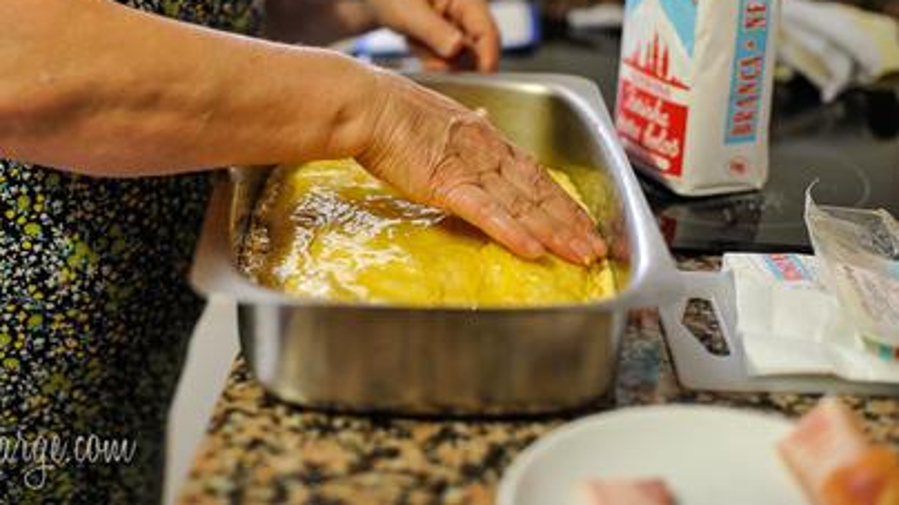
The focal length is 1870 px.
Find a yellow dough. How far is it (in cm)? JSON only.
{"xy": [399, 250], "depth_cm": 127.5}
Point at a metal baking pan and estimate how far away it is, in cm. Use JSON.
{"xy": [475, 337], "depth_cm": 109.7}
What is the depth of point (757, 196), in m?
1.488
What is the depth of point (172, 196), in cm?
146.0
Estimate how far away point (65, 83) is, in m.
1.135
